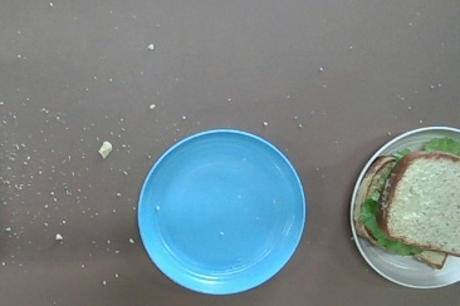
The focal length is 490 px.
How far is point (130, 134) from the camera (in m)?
0.580
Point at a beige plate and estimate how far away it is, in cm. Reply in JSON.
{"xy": [401, 270], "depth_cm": 59.9}
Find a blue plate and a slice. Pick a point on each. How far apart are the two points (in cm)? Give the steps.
Blue plate: at (223, 196), depth ≈ 58.6 cm
Slice: at (438, 196), depth ≈ 52.8 cm
Difference in the image plane ≈ 22.8 cm
Depth difference = 58.6 - 52.8 = 5.8 cm
Distance = √(difference in the image plane² + depth difference²) = √(22.8² + 5.8²) = 23.5 cm
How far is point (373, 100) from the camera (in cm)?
58.5
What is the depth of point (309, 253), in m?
0.606
